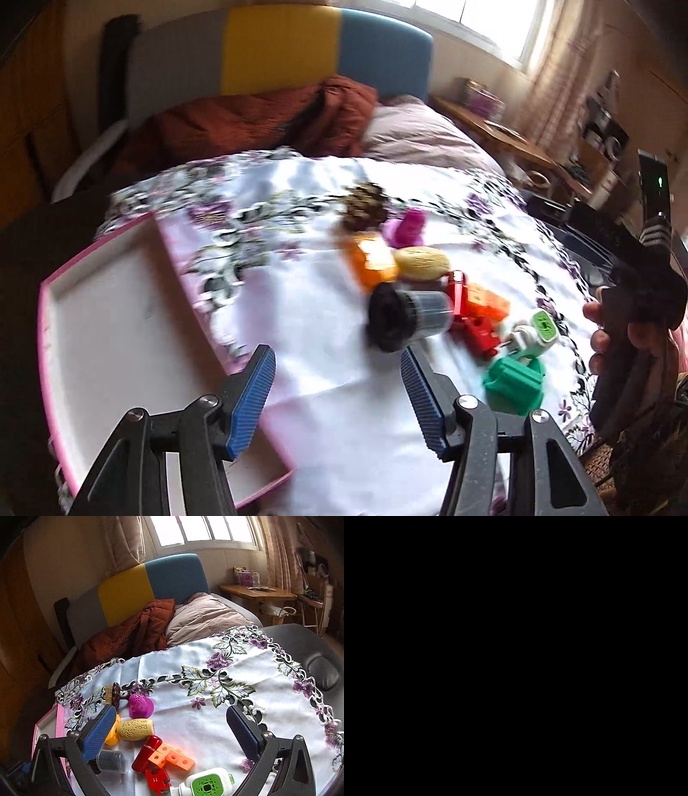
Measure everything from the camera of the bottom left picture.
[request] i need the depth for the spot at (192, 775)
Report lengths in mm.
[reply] 127 mm.
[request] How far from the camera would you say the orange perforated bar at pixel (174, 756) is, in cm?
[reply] 16.6 cm.
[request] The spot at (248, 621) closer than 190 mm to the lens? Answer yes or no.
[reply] No.
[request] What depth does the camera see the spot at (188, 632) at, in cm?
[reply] 50.5 cm.
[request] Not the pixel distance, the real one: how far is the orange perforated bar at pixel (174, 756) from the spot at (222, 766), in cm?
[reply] 7.6 cm.
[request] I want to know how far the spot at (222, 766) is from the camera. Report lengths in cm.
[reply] 14.6 cm.
